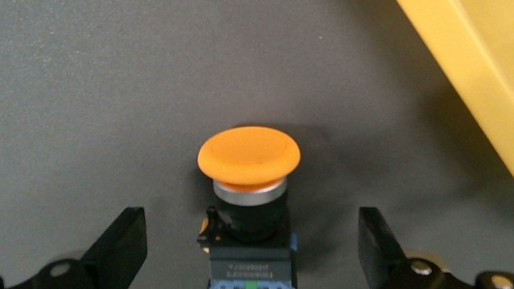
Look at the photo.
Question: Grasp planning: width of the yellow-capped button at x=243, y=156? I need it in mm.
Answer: That'd be about 38 millimetres.

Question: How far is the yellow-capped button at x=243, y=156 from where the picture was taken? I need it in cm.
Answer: Close to 14.0 centimetres.

